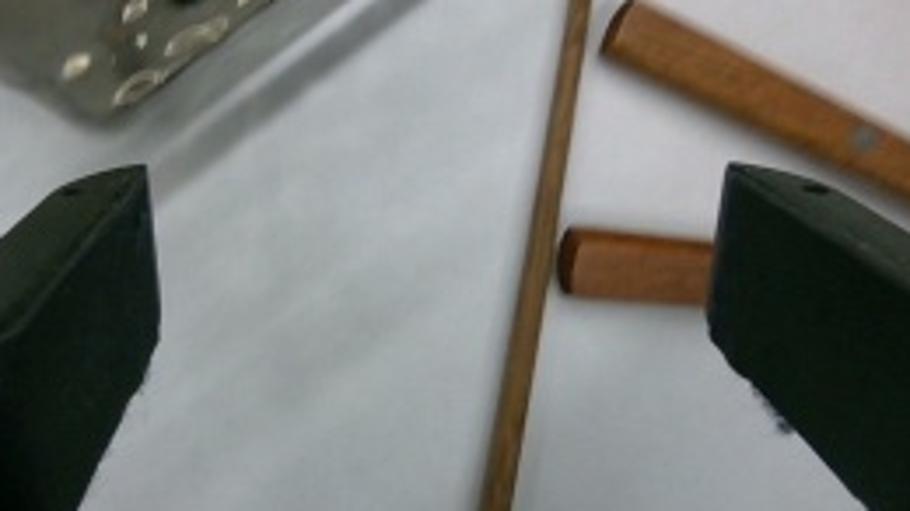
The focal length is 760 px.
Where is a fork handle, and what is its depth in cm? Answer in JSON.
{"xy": [649, 40], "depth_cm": 17.9}
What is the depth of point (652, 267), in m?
0.170
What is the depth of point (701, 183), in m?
0.184
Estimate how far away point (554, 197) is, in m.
0.182
